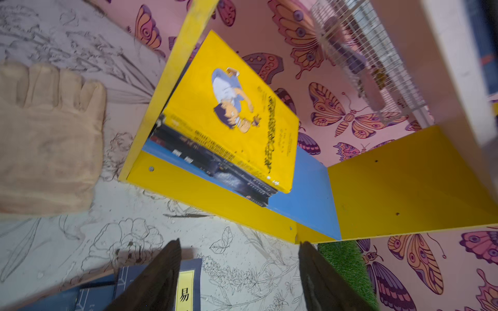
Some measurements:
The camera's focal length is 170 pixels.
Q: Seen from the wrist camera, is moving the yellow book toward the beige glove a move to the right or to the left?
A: left
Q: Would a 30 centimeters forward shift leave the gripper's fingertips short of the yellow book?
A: no
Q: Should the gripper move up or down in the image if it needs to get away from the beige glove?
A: down
